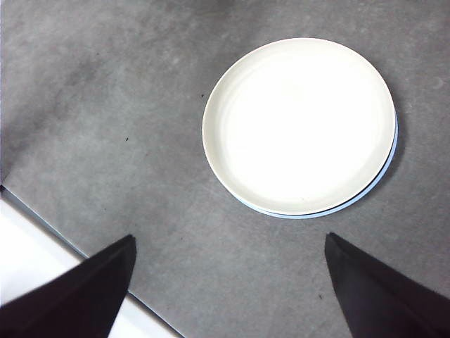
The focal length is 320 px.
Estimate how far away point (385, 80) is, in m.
0.366
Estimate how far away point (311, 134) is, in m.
0.362
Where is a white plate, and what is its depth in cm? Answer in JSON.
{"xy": [299, 123], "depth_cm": 37.0}
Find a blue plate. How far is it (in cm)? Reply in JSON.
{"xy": [341, 207], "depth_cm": 31.4}
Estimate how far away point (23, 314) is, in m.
0.072
